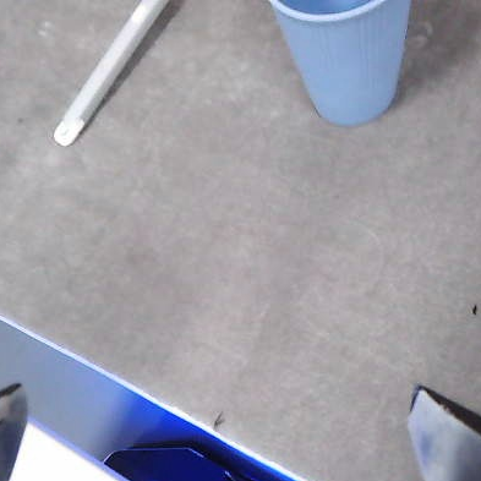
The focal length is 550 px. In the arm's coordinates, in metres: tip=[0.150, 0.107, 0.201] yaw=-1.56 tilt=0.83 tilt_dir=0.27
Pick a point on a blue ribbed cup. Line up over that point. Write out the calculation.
Blue ribbed cup: pixel (346, 43)
Where the gripper would land: (312, 479)
Error right in the picture ≈ 0.041 m
Error up in the picture ≈ 0.211 m
Picture right, in the arm's axes = (cos(yaw), sin(yaw)) = (cos(-1.56), sin(-1.56)) = (0.011, -1.000)
Picture up, in the arm's axes = (-sin(yaw), cos(yaw)) = (1.000, 0.011)
Move = error right · picture right + error up · picture up = 0.041 · (0.011, -1.000) + 0.211 · (1.000, 0.011) = (0.211, -0.039) m
New position = tip + move = (0.150, 0.107) + (0.211, -0.039) = (0.361, 0.068) m
Length of the move = √(0.211² + (-0.039)²) = 0.215 m
Lined up before the move (within 0.02 m)? 0.215 ≥ 0.02, so no
